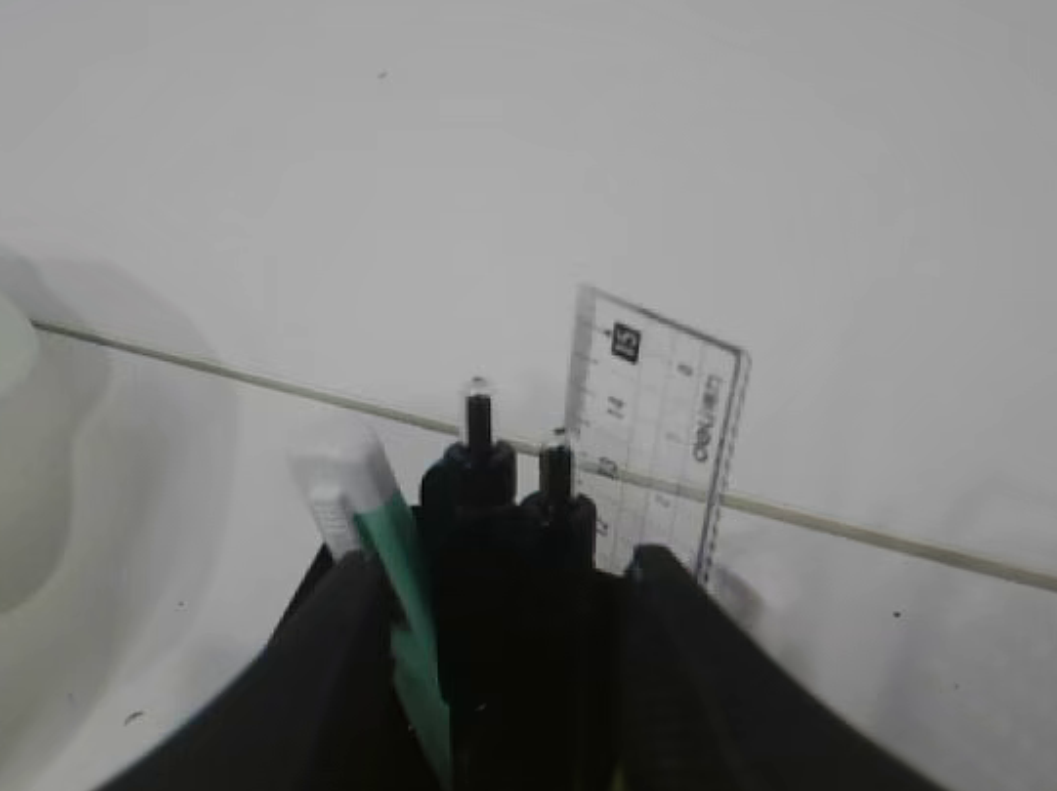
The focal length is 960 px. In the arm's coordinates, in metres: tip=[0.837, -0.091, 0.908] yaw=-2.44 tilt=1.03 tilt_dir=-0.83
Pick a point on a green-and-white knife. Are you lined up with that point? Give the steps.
Green-and-white knife: at (366, 518)
Where the gripper would land if it went straight down: (507, 664)
Offset right in the picture ≈ -0.021 m
Offset up in the picture ≈ 0.018 m
Picture right, in the arm's axes = (cos(yaw), sin(yaw)) = (cos(-2.44), sin(-2.44)) = (-0.764, -0.645)
Picture up, in the arm's axes = (-sin(yaw), cos(yaw)) = (0.645, -0.764)
Move = offset right · picture right + offset up · picture up = -0.021 · (-0.764, -0.645) + 0.018 · (0.645, -0.764) = (0.028, 0.000) m
New position = tip + move = (0.837, -0.091) + (0.028, 0.000) = (0.865, -0.091) m
Length of the move = √(0.028² + 0.000²) = 0.028 m
Lined up (within 0.02 m)? 0.028 ≥ 0.02, so no
